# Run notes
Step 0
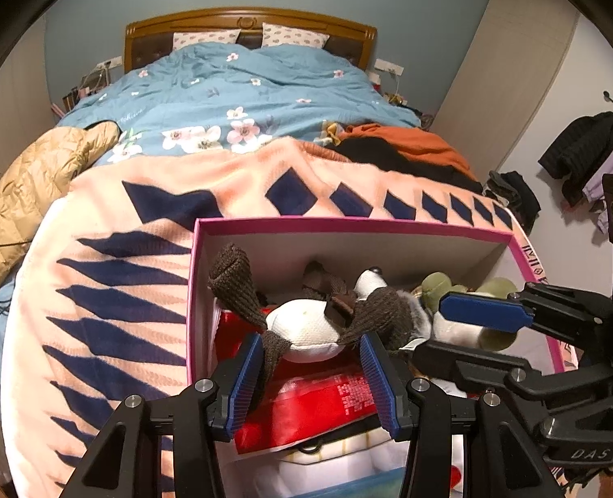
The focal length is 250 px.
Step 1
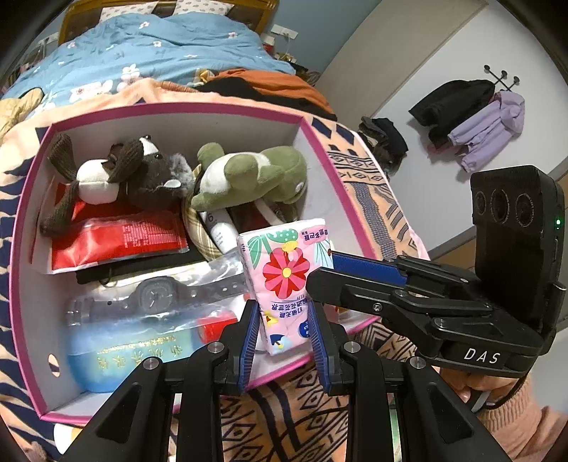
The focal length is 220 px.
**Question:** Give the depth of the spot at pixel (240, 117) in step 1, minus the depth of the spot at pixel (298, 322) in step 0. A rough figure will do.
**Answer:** 7 centimeters

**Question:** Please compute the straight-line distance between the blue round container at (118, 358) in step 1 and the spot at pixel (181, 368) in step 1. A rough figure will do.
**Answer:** 11 centimeters

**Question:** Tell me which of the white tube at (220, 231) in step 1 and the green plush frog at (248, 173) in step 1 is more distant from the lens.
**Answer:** The white tube

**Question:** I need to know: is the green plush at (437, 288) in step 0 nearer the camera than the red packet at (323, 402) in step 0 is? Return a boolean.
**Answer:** False

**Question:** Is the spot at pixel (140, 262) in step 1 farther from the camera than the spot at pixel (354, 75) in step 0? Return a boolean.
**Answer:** False

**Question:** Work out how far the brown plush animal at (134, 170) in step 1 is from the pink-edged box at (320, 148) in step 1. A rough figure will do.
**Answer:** 19 centimeters

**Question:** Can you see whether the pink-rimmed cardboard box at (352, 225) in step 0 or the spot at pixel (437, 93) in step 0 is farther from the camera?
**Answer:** The spot at pixel (437, 93) in step 0

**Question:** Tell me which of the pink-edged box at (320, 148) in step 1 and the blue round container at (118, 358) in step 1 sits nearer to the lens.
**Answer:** The blue round container

